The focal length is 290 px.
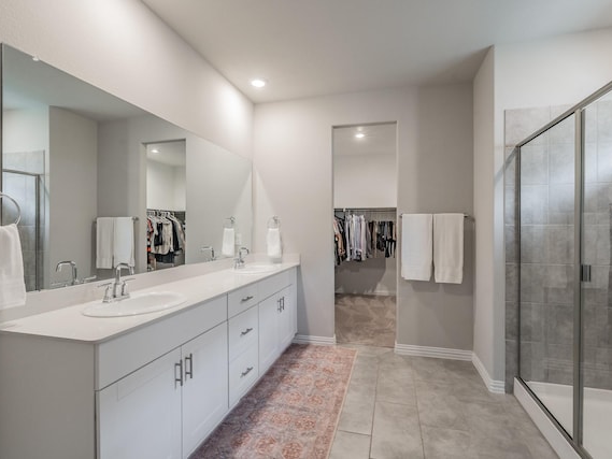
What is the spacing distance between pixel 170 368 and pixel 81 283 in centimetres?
65

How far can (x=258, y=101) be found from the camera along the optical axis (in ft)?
10.6

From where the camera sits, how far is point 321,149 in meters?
3.08

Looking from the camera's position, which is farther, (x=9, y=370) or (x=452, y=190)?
(x=452, y=190)

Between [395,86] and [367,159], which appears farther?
[367,159]

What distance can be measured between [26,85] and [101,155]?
1.37 ft

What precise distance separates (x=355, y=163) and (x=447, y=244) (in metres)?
3.07

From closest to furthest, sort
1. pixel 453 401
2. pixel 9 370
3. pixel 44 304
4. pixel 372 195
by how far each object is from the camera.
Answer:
pixel 9 370 → pixel 44 304 → pixel 453 401 → pixel 372 195

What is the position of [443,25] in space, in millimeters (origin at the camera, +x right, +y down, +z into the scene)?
(955, -1411, 1975)

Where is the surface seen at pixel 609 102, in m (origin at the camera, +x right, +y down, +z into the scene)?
(1.82, -0.76, 1.67)

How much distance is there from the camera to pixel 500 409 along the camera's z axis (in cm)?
196

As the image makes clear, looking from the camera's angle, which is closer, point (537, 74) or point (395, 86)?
point (537, 74)

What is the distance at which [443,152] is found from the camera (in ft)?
9.04

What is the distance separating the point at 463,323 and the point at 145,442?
262 centimetres

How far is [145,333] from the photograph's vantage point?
1.21 m

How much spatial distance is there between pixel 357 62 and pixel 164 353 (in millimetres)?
2514

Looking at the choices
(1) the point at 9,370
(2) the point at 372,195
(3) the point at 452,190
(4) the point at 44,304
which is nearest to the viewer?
(1) the point at 9,370

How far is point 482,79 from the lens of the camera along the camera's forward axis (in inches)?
95.3

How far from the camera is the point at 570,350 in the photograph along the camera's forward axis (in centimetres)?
168

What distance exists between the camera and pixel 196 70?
2.36 m

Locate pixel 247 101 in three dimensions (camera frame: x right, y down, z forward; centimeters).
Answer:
(-62, -138, 316)

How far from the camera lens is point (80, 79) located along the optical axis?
1.49m

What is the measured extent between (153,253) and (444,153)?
8.63 feet
